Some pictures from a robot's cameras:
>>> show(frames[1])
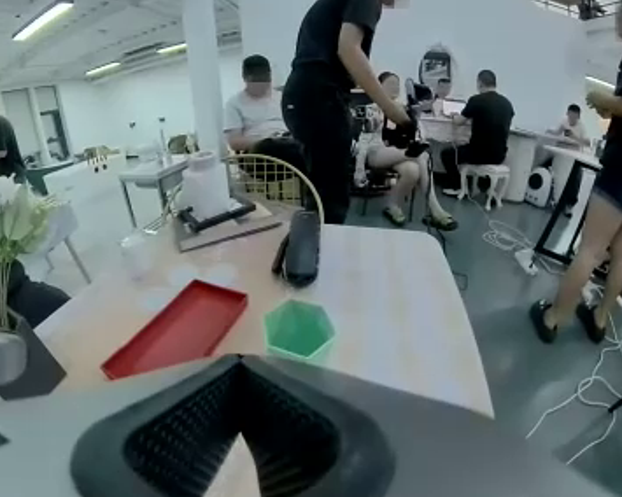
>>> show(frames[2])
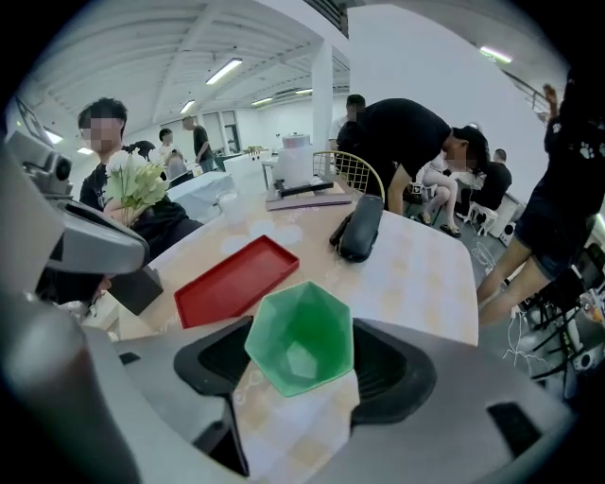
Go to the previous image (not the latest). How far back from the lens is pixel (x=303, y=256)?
Around 0.41 meters.
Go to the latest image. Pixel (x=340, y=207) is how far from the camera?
Roughly 0.37 meters from the viewpoint.
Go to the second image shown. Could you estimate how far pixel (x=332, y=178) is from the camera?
Somewhere near 0.43 meters.
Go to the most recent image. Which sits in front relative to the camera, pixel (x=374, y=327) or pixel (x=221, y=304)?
Pixel (x=374, y=327) is closest.
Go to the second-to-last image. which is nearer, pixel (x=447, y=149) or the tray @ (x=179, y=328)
The tray @ (x=179, y=328).
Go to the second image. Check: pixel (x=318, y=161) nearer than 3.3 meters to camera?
Yes.
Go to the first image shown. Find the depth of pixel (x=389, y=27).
The camera is 2.29 meters from pixel (x=389, y=27).
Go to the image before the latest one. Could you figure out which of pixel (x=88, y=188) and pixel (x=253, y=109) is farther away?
I'd go with pixel (x=88, y=188).
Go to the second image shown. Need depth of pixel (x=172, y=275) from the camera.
It's about 0.23 meters away.
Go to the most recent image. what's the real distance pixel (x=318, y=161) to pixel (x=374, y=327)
Around 2.43 meters, point to point.
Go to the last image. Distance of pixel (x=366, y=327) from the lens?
0.08 meters or so.
